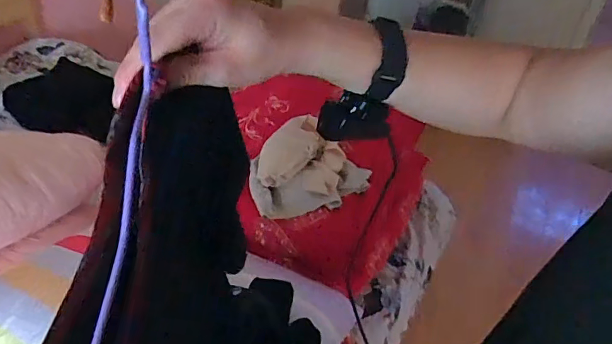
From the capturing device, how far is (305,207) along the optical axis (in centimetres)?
104.2

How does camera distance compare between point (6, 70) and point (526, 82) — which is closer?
point (526, 82)

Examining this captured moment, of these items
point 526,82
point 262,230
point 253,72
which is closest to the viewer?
point 253,72

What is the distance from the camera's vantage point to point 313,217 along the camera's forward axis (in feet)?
3.408

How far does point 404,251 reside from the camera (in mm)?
1403

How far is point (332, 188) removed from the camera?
3.475 feet

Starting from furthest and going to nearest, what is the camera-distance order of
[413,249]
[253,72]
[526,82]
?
[413,249], [526,82], [253,72]

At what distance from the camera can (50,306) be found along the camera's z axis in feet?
2.690

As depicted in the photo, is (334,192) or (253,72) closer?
(253,72)

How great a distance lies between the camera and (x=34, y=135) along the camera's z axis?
1.131 meters

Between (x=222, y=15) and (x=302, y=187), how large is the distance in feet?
2.555

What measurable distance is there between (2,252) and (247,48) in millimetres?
937

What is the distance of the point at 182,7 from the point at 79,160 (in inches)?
35.55

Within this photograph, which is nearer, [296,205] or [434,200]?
[296,205]

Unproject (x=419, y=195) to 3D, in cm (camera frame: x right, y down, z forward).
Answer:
(35.5, 7.4, 147.2)

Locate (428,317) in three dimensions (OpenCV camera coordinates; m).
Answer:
(0.517, 0.613, 1.987)

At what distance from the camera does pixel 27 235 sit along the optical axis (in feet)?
3.356

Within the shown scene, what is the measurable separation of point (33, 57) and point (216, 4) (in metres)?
2.069

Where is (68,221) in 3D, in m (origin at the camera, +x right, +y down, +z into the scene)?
(-0.542, 0.113, 1.077)

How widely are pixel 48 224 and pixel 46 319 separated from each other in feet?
1.037

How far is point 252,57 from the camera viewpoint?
1.087ft

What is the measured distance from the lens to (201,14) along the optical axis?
0.966 ft

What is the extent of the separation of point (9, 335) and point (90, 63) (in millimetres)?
1581
